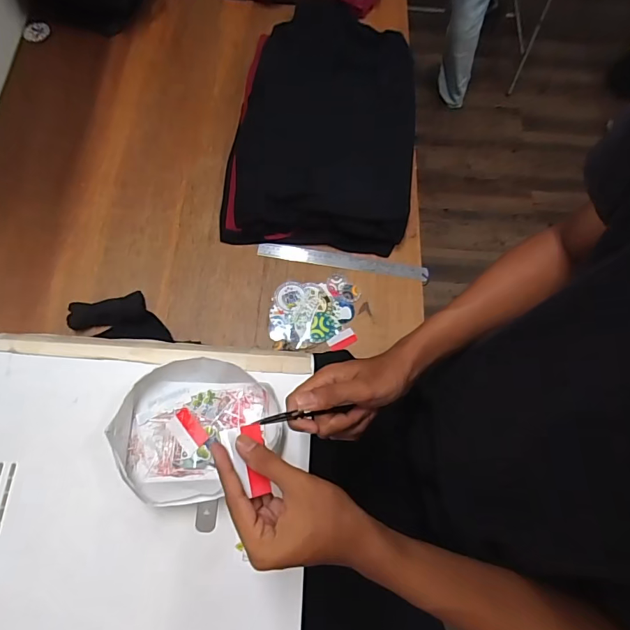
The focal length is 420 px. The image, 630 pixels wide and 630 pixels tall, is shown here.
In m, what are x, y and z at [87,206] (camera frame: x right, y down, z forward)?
(-0.447, -0.214, 0.819)

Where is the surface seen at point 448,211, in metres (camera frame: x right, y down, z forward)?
(0.560, -0.433, 1.742)

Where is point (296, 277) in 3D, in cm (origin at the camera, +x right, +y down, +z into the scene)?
(-3.5, -7.1, 78.6)

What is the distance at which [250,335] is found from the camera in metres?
0.746

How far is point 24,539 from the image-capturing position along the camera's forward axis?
0.488 m

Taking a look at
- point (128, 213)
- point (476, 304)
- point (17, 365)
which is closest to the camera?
point (476, 304)

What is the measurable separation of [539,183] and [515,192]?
11.3 centimetres

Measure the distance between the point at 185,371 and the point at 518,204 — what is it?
1695 mm

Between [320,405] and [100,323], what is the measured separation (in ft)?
1.699

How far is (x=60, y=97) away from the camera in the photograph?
0.894m

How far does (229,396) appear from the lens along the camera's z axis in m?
0.542

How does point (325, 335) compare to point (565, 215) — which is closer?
point (325, 335)

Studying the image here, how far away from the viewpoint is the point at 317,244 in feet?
2.626

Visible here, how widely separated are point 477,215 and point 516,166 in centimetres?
32.2

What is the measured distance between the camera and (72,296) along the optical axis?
749 mm

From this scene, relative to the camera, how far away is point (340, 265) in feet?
2.602

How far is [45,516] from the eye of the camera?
1.631 feet

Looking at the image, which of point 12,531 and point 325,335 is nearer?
point 12,531

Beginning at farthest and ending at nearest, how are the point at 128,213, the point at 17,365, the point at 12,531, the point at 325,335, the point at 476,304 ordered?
the point at 128,213
the point at 325,335
the point at 17,365
the point at 12,531
the point at 476,304

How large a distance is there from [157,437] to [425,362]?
34.2cm

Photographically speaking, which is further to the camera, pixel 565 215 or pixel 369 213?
pixel 565 215

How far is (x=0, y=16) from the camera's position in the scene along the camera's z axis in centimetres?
89.9

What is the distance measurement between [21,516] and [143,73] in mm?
863
